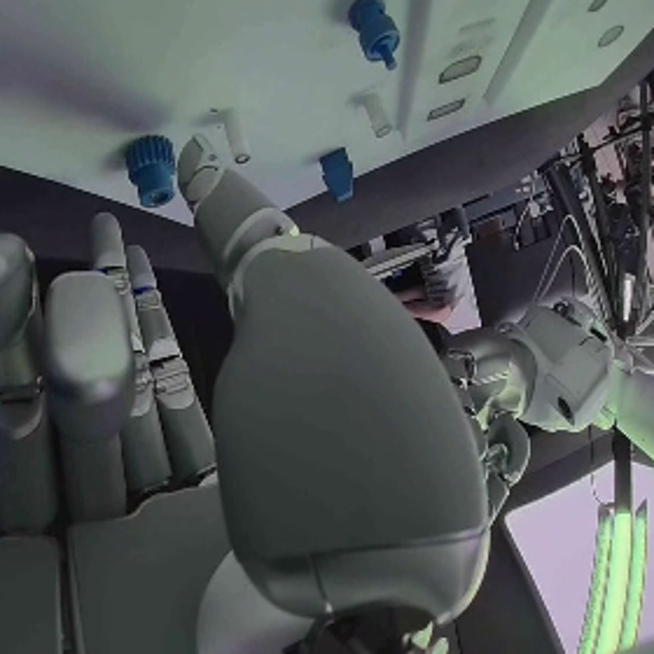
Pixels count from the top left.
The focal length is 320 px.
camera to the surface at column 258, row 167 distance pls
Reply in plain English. The camera sees the surface at column 258, row 167 at a depth of 176 mm.
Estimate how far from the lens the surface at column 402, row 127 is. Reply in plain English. Along the camera's viewing axis, the surface at column 402, row 127 is 193 mm out.
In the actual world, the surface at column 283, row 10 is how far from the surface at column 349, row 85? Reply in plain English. The distance of the surface at column 283, row 10 from the surface at column 349, row 85 is about 60 mm.
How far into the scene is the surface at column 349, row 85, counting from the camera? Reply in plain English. In this image, the depth of the surface at column 349, row 85 is roughly 136 mm.
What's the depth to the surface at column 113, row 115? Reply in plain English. The camera sees the surface at column 113, row 115 at a depth of 83 mm.
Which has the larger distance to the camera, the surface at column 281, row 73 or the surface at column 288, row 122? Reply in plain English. From the camera's viewpoint, the farther of the surface at column 281, row 73 and the surface at column 288, row 122 is the surface at column 288, row 122.
